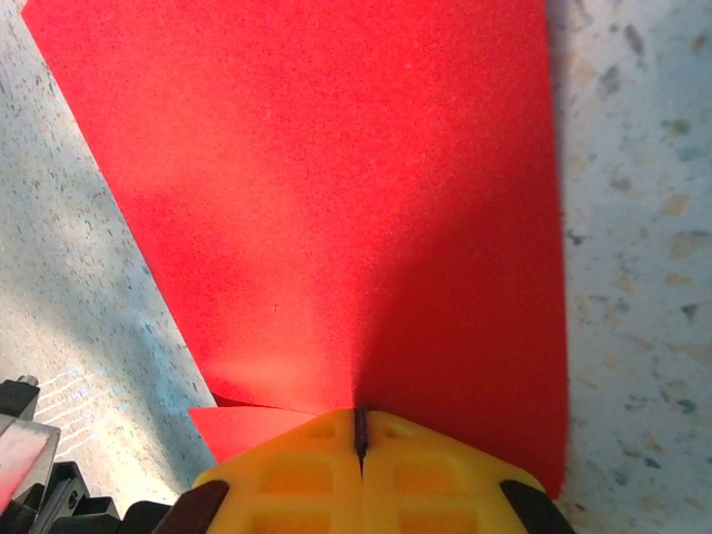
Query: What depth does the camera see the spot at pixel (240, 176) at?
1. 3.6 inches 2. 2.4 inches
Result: 1
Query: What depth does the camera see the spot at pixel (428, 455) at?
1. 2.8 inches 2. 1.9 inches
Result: 1
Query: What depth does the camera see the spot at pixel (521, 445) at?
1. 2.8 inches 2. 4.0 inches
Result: 1
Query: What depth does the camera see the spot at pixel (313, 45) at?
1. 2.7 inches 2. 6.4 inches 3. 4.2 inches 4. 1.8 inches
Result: 1
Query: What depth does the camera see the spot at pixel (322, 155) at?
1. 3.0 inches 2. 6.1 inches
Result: 1
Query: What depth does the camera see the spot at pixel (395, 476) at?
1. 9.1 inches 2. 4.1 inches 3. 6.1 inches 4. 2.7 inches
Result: 4
